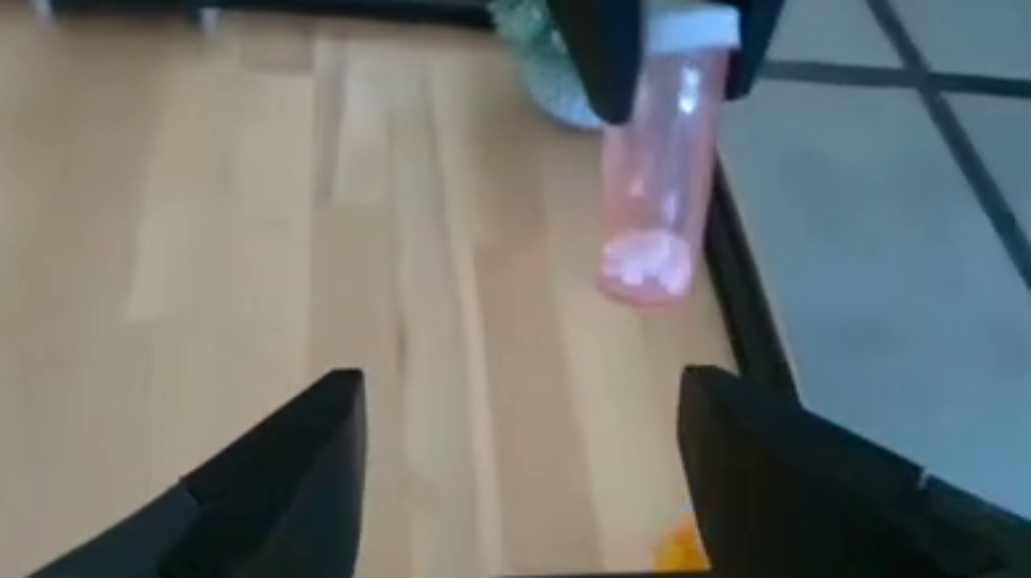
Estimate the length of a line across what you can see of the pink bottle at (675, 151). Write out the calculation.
True span ≈ 2.4 cm
Edge pixels: (606, 139), (714, 158)
Span in pixels = √((714 − 606)² + (158 − 139)²) = 110 px
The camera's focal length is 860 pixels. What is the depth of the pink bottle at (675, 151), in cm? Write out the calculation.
Distance = focal length × true span / span in pixels = 860 × 2.4 / 110 = 18.8 cm
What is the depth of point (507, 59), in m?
0.607
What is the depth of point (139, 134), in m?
0.513
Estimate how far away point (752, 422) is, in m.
0.090
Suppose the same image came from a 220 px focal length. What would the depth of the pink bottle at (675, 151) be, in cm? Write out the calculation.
Distance = focal length × true span / span in pixels = 220 × 2.4 / 110 = 4.8 cm
